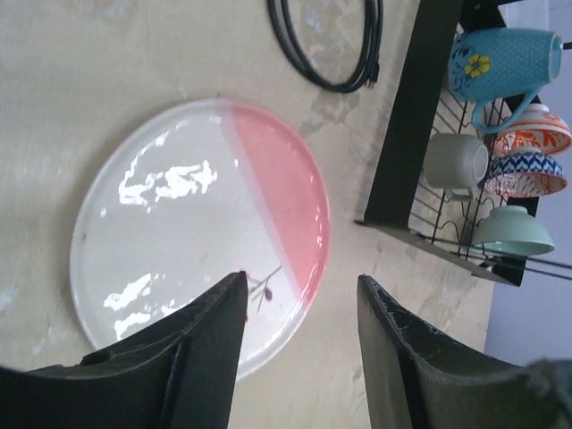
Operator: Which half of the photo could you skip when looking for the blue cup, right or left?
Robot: left
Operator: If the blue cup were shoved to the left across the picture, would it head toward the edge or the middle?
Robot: the middle
